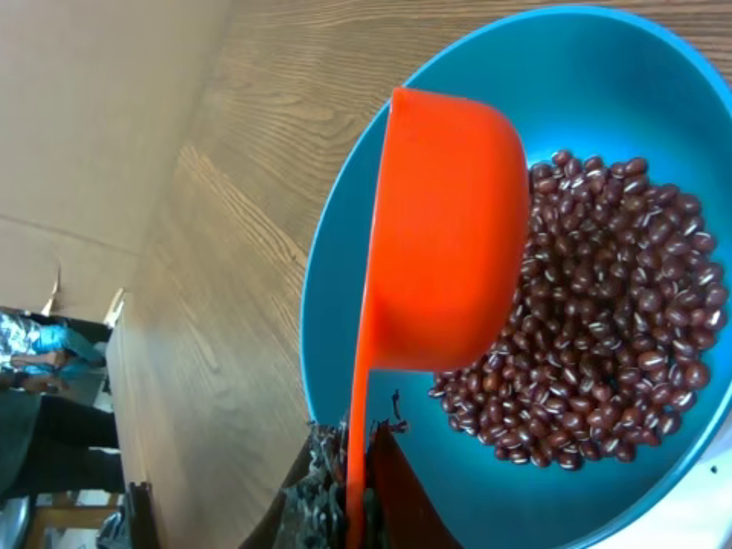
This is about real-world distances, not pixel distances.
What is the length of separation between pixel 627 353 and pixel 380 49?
0.35 m

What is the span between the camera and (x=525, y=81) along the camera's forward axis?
0.18m

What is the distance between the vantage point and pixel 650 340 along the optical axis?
15.5 cm

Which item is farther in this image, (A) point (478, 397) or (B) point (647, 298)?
(A) point (478, 397)

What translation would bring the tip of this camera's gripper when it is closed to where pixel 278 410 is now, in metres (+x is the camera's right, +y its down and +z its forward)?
(-0.071, 0.077, 0.311)

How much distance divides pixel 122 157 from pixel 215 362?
48.8 cm

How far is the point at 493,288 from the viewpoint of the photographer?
0.319ft

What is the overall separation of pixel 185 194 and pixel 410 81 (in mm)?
644

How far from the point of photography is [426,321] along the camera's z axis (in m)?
0.10

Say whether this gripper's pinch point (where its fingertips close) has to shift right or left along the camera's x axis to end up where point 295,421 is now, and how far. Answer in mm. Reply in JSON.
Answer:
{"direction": "left", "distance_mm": 55}

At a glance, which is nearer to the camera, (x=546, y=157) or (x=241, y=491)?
(x=546, y=157)

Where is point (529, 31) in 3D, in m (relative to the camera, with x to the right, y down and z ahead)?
(0.052, -0.077, 0.156)

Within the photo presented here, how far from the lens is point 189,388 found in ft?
1.86

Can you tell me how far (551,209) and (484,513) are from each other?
4.45 inches

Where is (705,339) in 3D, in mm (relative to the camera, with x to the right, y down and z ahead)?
(100, 19, 146)

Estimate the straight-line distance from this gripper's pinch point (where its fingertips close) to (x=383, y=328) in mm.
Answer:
24

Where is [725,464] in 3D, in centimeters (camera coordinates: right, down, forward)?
(11.2, 5.9, 15.3)

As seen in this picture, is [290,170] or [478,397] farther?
[290,170]

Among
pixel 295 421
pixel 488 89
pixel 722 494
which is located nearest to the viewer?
pixel 722 494

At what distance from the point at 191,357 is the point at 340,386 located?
426 mm

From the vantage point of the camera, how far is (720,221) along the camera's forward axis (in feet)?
0.48

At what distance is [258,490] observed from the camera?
402mm

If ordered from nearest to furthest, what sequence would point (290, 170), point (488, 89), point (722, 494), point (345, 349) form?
point (722, 494)
point (488, 89)
point (345, 349)
point (290, 170)

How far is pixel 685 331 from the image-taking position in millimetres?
151

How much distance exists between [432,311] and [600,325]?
93mm

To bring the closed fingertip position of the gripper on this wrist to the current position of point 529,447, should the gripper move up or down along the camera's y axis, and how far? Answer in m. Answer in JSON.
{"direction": "down", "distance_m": 0.028}

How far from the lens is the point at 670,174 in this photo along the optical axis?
164 millimetres
